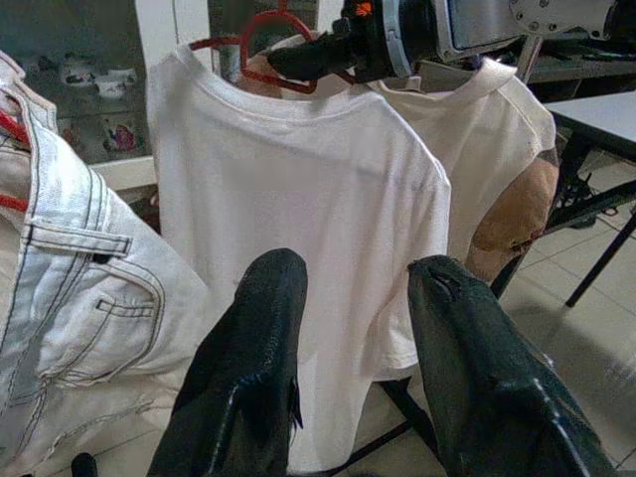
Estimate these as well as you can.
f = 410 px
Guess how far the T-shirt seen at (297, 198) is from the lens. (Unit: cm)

About 43.1 cm.

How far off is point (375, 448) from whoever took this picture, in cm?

About 87.9 cm.

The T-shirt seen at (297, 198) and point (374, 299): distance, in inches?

About 5.8 in.

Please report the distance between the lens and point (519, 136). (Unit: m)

About 0.432 m.

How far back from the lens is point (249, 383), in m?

About 0.060 m.

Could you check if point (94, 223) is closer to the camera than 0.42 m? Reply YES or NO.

YES.

